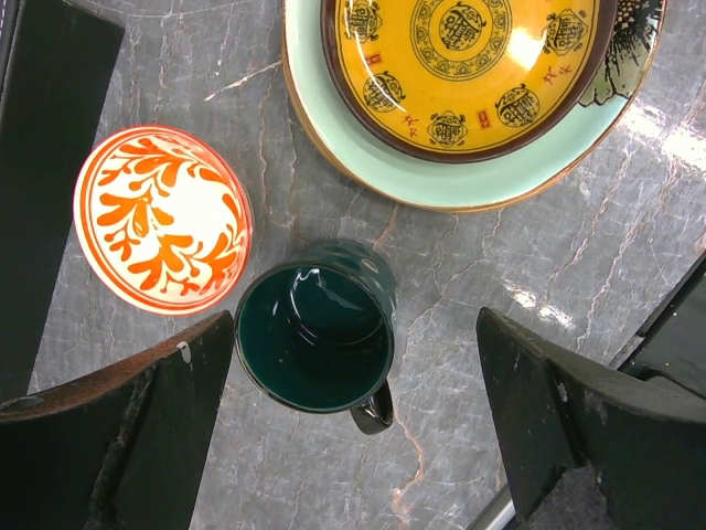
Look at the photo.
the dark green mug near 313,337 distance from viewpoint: 12.4 in
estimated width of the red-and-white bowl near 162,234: 4.5 in
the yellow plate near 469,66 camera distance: 9.5 in
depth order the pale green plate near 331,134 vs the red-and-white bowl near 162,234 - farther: the red-and-white bowl
